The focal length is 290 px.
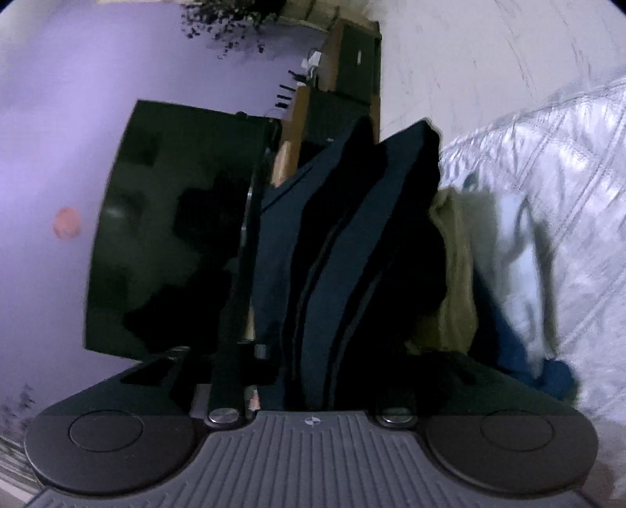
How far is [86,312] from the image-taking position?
0.922 meters

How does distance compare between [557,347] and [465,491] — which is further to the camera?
[557,347]

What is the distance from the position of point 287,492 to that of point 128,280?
1197 millimetres

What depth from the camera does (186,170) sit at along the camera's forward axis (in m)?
1.110

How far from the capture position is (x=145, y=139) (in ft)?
3.398

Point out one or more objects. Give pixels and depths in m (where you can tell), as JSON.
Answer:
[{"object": "TV", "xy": [176, 242], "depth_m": 1.088}, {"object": "dark navy garment", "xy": [333, 242]}, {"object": "bedspread", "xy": [567, 156]}]

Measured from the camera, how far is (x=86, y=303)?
926mm

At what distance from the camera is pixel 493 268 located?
0.495ft

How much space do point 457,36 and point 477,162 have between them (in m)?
0.979

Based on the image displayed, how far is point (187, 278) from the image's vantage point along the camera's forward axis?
1099 millimetres

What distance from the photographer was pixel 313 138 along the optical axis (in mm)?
1103

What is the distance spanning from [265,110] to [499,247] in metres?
1.600

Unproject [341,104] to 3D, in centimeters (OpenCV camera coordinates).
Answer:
(13.9, -70.1, 116.4)

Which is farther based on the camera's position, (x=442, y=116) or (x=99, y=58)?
(x=99, y=58)

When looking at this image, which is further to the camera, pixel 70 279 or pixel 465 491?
pixel 70 279

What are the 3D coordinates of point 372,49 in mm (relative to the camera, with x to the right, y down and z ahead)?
(333, -1142, 1248)

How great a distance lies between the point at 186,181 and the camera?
111.0cm

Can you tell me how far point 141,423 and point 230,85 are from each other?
177.0 cm
